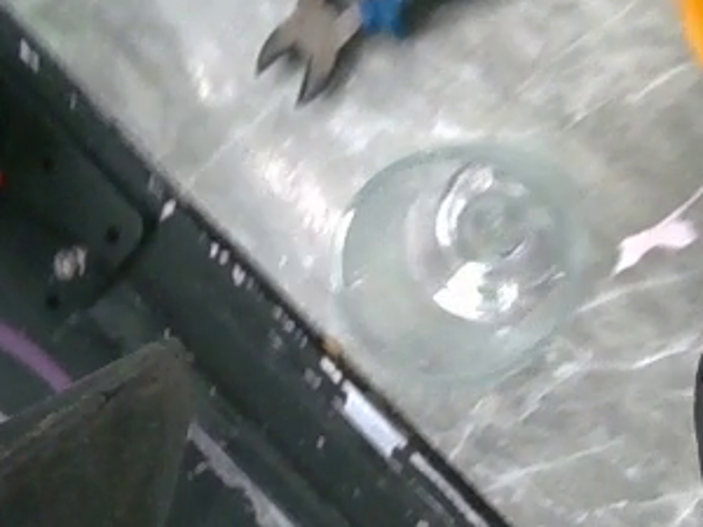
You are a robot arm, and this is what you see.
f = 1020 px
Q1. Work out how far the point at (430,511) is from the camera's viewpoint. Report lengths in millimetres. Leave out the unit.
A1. 418

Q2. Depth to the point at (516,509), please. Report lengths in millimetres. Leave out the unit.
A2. 407

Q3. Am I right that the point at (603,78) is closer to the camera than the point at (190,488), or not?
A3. Yes.

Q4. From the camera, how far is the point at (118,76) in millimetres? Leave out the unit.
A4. 427

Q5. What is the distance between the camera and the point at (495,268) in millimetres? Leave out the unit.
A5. 394

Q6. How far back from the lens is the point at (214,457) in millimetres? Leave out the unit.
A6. 436

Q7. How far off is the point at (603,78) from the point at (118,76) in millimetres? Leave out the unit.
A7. 196

